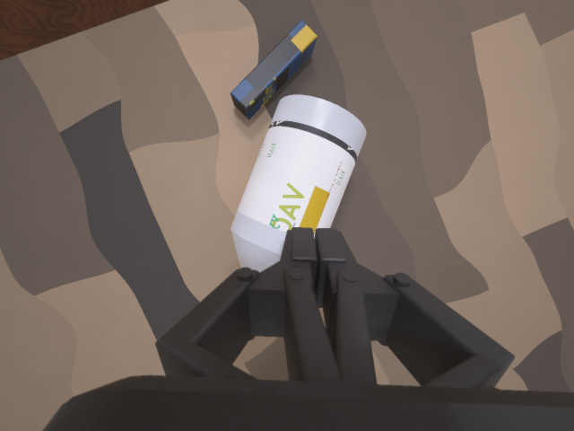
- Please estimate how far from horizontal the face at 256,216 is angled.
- 34°.
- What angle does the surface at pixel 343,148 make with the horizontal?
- 29°.
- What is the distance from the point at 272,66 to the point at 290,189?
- 9.0 centimetres.
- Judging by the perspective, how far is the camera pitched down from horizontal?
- 85°.
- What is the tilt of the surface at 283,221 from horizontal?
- 4°.
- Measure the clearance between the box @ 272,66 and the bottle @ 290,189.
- 1.5 centimetres.
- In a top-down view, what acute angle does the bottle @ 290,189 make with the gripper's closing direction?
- 70°.
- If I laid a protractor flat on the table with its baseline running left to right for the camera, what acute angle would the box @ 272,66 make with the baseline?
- 46°.
